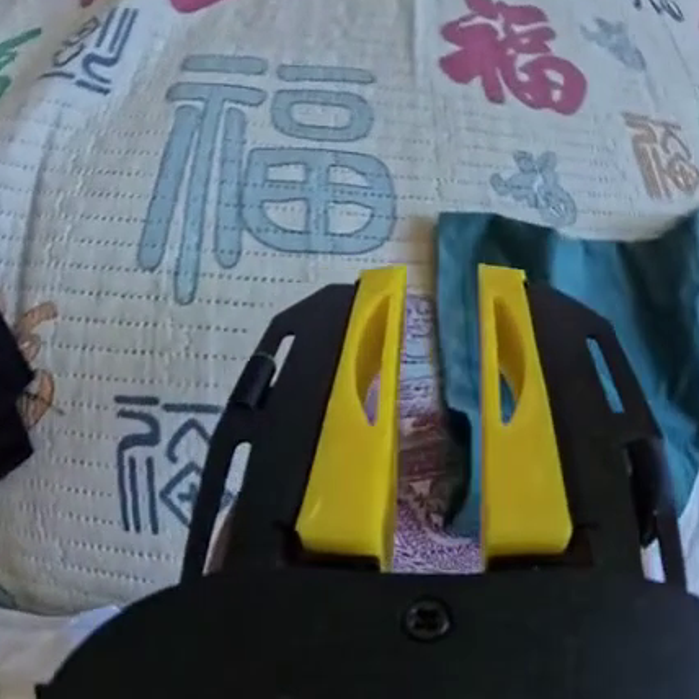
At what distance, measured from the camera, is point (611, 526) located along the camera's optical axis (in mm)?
61

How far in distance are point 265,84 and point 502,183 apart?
166 mm

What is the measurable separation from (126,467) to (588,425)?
20.8 cm

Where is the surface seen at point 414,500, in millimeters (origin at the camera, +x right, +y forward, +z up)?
(30, 224, -76)

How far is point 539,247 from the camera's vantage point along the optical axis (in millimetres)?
256

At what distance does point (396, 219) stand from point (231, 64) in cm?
15.2

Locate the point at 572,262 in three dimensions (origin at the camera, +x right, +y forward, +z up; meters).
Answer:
(0.137, 0.256, 0.051)

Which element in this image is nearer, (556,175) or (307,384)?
(307,384)

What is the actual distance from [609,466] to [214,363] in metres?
0.192

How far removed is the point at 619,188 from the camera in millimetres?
273

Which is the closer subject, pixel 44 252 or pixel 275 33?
pixel 44 252

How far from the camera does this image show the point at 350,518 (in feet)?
0.231

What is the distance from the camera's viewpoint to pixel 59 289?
219 millimetres

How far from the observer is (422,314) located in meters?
0.242

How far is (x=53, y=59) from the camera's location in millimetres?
226

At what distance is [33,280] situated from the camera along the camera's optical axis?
218mm

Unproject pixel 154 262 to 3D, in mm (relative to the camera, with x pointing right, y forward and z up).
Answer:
(-103, 229, 42)

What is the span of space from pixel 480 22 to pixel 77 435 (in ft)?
1.281

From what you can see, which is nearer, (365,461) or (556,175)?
(365,461)

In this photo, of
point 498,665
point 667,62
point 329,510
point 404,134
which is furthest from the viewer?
point 667,62

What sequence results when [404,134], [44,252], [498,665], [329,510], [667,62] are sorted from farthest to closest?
[667,62] > [404,134] > [44,252] > [329,510] > [498,665]

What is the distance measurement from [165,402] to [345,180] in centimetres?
15.4

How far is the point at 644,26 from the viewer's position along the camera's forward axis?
0.317 m
